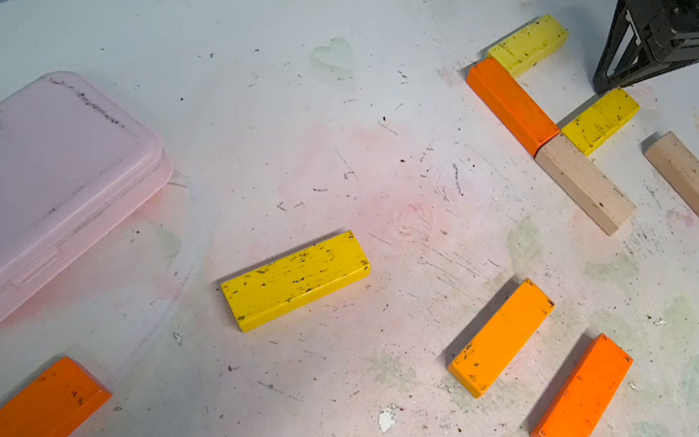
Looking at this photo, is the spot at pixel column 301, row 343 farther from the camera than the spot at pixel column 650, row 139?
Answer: no
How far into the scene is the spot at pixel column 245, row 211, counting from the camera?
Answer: 32.6 cm
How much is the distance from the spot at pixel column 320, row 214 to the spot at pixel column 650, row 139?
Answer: 31.1 cm
